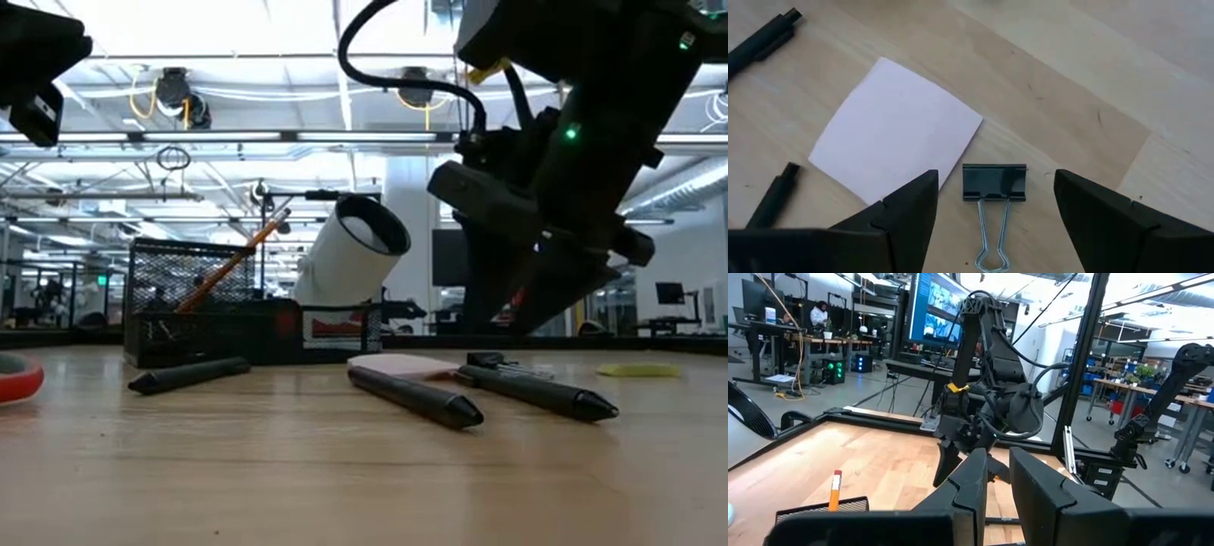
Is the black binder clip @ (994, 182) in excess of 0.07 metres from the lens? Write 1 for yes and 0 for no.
1
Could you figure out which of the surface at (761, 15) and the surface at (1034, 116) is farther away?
the surface at (761, 15)
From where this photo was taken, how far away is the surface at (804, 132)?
approx. 0.146 metres
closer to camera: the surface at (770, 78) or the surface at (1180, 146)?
the surface at (1180, 146)
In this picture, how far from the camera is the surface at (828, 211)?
approx. 0.134 metres
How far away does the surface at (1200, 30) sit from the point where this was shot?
approx. 0.149 metres
